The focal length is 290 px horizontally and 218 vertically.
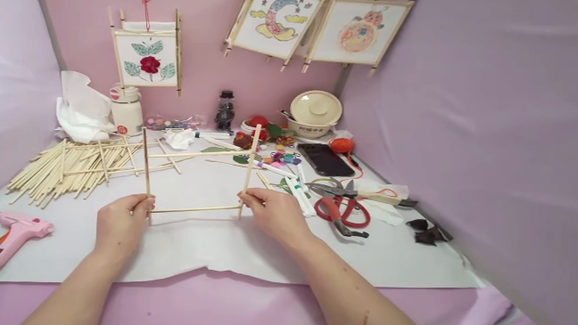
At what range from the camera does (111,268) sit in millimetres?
298

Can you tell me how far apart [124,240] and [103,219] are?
4.9cm

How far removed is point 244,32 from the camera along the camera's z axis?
1.927 ft

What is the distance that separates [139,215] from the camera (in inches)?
14.38

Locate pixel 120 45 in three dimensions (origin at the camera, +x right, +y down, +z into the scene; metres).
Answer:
(-0.343, -0.330, 0.521)

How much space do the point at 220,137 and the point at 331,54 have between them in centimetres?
36.4

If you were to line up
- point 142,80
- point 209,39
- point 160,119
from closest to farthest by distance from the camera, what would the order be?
1. point 142,80
2. point 209,39
3. point 160,119

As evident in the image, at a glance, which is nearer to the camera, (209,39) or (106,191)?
(106,191)

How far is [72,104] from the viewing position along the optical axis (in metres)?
0.639

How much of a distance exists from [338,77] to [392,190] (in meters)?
0.447

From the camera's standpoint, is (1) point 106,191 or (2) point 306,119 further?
(2) point 306,119

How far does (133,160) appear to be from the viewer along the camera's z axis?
1.956 feet

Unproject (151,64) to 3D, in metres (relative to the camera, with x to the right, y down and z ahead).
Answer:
(-0.292, -0.289, 0.564)

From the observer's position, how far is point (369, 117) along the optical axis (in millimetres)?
782

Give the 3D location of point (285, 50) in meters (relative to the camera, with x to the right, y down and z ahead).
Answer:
(-0.012, -0.317, 0.639)

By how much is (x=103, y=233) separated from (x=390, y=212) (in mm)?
503

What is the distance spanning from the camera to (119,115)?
0.687 metres

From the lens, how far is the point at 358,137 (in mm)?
822

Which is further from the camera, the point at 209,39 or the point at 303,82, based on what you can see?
the point at 303,82

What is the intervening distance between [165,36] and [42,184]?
481 millimetres

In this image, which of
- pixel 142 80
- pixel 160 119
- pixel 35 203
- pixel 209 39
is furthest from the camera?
pixel 160 119

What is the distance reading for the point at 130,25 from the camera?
59.8 cm

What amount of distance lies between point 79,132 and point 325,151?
721 millimetres
